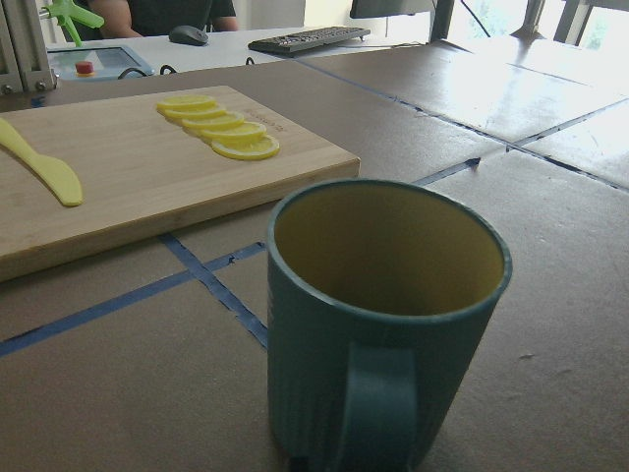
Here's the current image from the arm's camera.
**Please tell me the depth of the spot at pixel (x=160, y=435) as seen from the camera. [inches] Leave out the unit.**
7

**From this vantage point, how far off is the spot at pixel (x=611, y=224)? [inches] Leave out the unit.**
15

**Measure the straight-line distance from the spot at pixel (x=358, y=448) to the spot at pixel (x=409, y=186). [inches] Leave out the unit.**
4

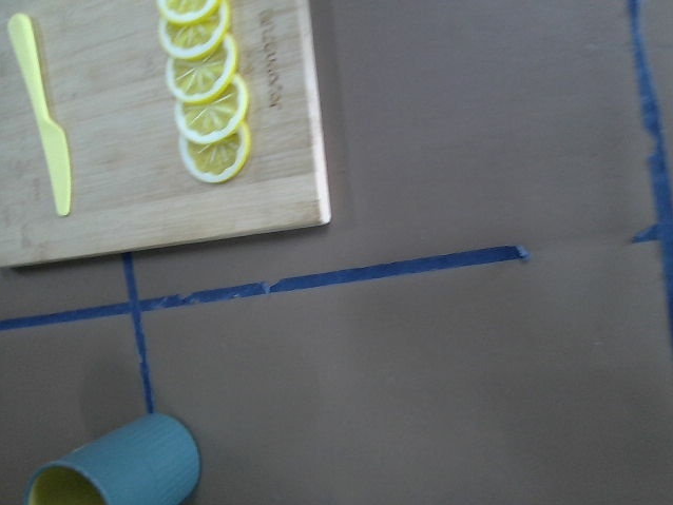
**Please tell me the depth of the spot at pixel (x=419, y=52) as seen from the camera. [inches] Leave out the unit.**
13

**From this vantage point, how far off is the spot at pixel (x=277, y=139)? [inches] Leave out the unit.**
14

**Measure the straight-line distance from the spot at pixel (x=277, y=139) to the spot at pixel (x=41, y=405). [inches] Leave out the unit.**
14

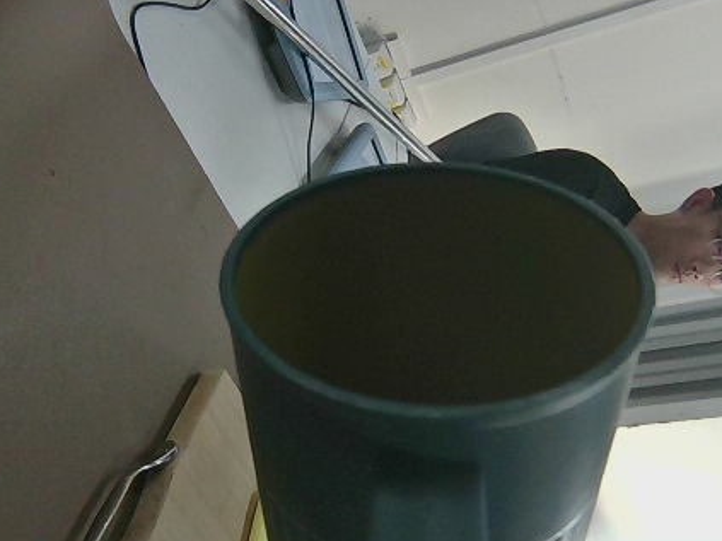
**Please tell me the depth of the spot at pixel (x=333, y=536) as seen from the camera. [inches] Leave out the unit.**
6

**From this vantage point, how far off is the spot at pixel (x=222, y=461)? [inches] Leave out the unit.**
18

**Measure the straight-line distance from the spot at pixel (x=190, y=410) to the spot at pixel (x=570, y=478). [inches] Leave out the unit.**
13

